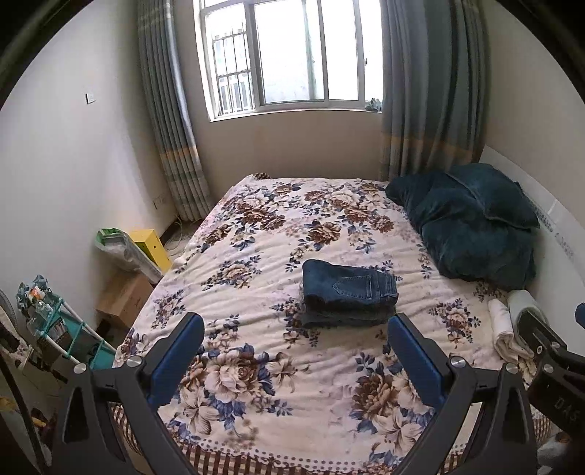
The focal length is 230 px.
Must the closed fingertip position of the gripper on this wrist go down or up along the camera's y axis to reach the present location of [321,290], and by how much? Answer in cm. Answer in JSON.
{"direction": "down", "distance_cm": 9.5}

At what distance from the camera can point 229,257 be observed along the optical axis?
983mm

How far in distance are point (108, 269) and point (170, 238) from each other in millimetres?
805

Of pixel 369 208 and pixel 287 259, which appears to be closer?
pixel 287 259

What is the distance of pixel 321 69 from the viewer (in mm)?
1276

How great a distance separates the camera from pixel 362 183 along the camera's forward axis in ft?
4.709

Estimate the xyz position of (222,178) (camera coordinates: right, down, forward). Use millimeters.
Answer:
(-676, -642, 1881)

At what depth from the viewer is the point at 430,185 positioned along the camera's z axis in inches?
42.43

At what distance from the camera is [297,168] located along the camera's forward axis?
5.651ft

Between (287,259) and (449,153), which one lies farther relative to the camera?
(449,153)

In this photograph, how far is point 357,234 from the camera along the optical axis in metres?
1.043

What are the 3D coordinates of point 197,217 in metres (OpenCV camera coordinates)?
(-0.997, -0.311, 2.064)

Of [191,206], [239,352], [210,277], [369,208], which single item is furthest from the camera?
[191,206]

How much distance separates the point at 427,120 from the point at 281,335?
1.656 meters

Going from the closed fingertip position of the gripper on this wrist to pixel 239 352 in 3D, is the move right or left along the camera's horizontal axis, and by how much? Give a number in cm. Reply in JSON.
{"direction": "left", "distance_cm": 18.1}

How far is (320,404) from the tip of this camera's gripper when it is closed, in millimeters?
548

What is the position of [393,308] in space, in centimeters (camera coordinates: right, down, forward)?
(31.6, 19.5, 65.8)

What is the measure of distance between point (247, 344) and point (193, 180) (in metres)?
1.655

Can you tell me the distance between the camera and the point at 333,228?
1.089 m

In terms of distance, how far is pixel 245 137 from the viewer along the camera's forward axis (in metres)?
1.610

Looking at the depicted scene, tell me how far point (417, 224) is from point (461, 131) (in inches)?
38.65

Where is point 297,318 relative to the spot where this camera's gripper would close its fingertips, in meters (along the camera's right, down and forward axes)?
(0.003, 0.203, 0.600)

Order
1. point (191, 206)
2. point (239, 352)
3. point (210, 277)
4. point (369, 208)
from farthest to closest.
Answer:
point (191, 206) > point (369, 208) > point (210, 277) > point (239, 352)

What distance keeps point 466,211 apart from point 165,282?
1430 mm

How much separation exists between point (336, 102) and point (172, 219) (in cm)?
187.5

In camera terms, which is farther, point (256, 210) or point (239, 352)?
point (256, 210)

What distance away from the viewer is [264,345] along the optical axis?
65.7 cm
